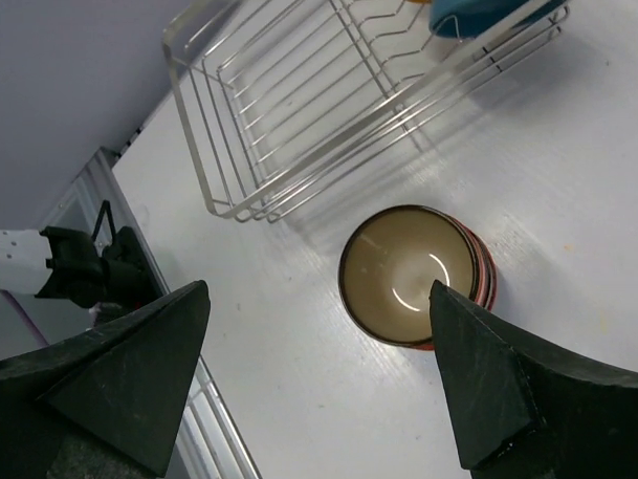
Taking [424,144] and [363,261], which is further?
[424,144]

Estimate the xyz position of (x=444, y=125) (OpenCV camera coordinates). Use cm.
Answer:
(13.8, -12.5, 44.6)

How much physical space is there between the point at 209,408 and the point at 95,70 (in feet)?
1.806

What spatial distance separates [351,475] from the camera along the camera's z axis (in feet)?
1.352

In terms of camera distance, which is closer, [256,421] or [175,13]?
[256,421]

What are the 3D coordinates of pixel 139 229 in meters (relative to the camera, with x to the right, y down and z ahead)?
(-0.285, -0.017, 0.663)

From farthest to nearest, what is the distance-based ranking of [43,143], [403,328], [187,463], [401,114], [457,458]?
[43,143] → [187,463] → [401,114] → [457,458] → [403,328]

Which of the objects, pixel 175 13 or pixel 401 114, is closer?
pixel 401 114

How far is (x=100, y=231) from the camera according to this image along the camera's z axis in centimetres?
70.2

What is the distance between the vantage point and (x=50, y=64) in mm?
630

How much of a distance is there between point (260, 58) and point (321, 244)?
315mm

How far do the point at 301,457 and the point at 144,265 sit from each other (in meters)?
0.359

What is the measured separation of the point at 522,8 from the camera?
0.326m

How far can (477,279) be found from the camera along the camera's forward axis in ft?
0.975

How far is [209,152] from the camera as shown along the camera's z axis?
2.039ft

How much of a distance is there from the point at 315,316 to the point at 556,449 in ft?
1.366

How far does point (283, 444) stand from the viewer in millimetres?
457

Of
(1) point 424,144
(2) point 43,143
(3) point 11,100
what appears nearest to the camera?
(1) point 424,144

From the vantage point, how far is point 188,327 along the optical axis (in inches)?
5.08

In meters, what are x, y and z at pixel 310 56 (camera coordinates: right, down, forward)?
(-0.011, -0.251, 0.565)

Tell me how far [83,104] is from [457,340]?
0.767 meters

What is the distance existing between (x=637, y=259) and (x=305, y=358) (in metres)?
0.334

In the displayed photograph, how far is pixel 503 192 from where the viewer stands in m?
0.400
